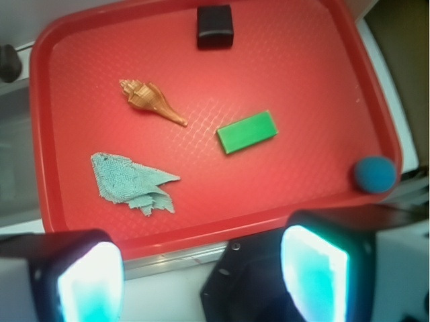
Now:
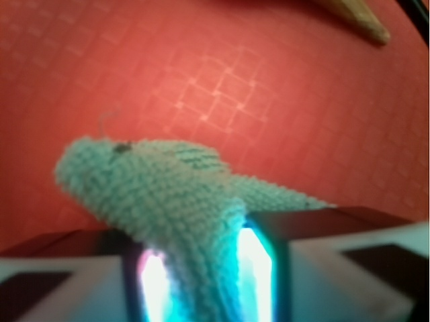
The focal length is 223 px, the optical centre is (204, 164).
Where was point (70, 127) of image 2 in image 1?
[93, 145]
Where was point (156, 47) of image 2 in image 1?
[117, 126]
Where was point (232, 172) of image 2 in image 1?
[132, 162]
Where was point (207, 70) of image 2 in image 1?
[129, 133]
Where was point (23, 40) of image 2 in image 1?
[83, 120]
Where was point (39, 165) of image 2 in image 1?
[84, 153]
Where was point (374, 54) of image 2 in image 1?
[182, 130]
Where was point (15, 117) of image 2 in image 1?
[79, 140]
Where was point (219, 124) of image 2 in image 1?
[130, 148]
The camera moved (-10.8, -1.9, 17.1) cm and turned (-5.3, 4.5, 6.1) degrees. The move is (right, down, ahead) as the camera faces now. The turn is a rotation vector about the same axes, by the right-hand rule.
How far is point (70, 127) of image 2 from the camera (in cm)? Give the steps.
Same point in image 1: (93, 145)
Lens distortion: small
Without the rotation = (93, 145) rotated by (5.3, -4.5, -6.1) degrees = (66, 136)
Disparity in y = 136 - 127 = 9 px, too small to triangulate
Depth ≈ 6.2 cm
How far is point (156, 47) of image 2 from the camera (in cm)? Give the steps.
Same point in image 1: (117, 126)
Lens distortion: small
Without the rotation = (117, 126) rotated by (5.3, -4.5, -6.1) degrees = (89, 114)
Disparity in x = 89 - 156 = -67 px
Pixels from centre = 89 - 204 = -115 px
Depth = (focal length · move right - pixels from centre · move ahead) / disparity = (223 · (-10.8) - (-115) · 17.1) / (-67) = (-2408.4 - (-1966.5)) / (-67) = -441.9 / (-67) = 6.6 cm
